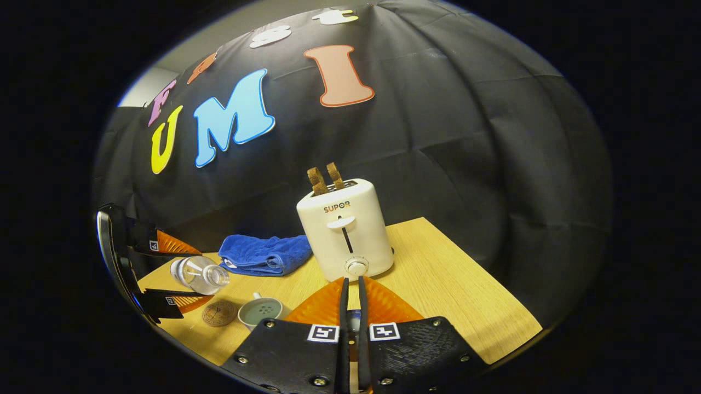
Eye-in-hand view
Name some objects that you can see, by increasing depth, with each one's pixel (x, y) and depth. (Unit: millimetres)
green cup: [252, 312]; 129 mm
white toaster: [344, 228]; 232 mm
blue towel: [274, 256]; 320 mm
colorful letter cutout: [245, 104]; 388 mm

